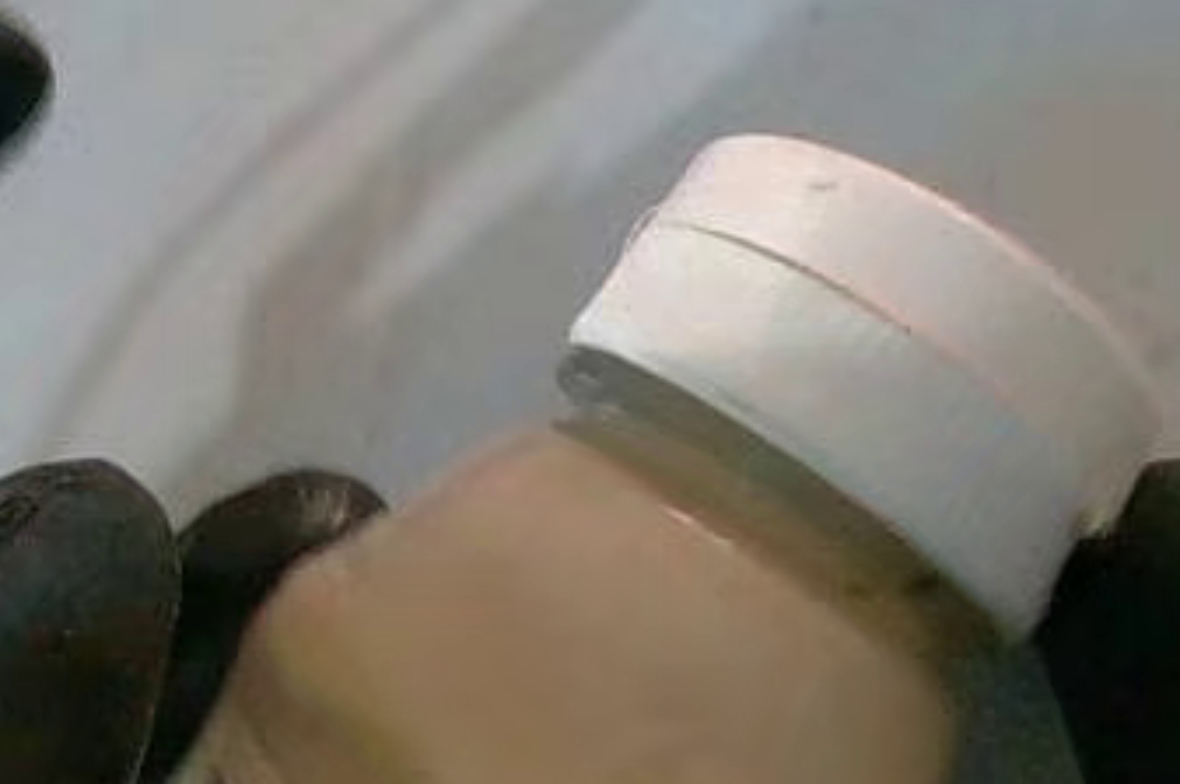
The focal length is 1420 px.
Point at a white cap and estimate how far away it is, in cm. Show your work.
Pixel: (877, 348)
Edge pixels: (658, 205), (1118, 506)
Apparent span = √((1118 - 658)² + (506 - 205)²) = 550 px
Real span ≈ 3.5 cm
Distance from the camera = focal length · real span / apparent span = 1420 · 3.5 / 550 = 9.0 cm
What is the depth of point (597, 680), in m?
0.084
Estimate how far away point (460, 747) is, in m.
0.083
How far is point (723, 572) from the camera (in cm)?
8.6
